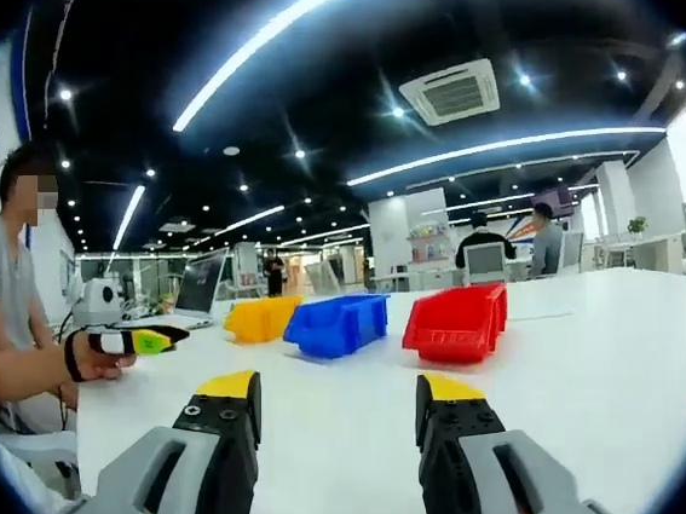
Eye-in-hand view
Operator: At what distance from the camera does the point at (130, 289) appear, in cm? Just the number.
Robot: 98.8
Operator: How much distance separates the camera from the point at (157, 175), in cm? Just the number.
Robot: 313.6
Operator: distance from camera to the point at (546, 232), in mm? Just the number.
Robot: 1706
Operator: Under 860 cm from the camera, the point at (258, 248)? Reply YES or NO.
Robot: YES
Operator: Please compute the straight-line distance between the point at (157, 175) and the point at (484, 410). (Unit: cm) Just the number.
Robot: 449.9
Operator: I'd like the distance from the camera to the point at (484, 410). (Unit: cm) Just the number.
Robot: 6.8
